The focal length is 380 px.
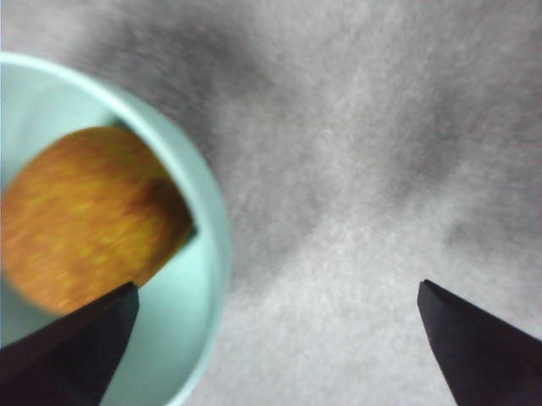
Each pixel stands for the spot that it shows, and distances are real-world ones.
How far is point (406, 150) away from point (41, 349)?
0.398 ft

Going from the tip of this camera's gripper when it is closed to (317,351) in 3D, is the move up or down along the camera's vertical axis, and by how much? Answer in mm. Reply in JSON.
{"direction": "down", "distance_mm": 34}

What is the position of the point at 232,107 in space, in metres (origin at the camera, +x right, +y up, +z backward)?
(-0.017, 0.036, -0.145)

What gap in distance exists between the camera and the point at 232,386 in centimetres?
17.7

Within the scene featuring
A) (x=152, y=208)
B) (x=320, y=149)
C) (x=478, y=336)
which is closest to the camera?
(x=478, y=336)

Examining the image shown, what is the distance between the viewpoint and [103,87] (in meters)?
0.10

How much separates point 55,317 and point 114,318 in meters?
0.10

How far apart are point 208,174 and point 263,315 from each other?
7.6cm

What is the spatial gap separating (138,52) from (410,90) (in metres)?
0.10

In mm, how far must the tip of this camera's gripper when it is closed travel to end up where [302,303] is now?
39

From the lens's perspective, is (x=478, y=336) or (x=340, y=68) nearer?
(x=478, y=336)

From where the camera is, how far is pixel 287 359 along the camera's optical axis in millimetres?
167

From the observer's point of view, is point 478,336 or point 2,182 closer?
point 478,336

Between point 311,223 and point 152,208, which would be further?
point 311,223

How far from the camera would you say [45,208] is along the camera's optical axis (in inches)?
4.51

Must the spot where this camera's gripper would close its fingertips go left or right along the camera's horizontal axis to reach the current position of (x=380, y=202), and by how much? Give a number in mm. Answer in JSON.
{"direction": "right", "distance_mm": 37}

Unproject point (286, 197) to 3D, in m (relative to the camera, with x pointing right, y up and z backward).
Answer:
(0.003, 0.002, -0.149)

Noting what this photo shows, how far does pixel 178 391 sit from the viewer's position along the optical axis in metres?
0.12

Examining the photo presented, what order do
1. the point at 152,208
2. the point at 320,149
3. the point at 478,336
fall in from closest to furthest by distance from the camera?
the point at 478,336
the point at 152,208
the point at 320,149

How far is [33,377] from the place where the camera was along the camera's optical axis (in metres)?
0.08

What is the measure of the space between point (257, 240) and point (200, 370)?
59 mm

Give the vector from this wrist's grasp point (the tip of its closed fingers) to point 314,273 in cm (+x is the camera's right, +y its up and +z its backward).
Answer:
(1.4, 0.0, -3.2)

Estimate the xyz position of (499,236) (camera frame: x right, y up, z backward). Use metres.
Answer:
(0.079, -0.012, -0.137)

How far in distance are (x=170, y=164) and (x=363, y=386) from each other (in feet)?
0.42

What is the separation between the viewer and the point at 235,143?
0.486 feet

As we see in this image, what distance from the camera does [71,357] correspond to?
9.0 cm

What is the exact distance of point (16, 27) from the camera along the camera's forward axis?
0.509 ft
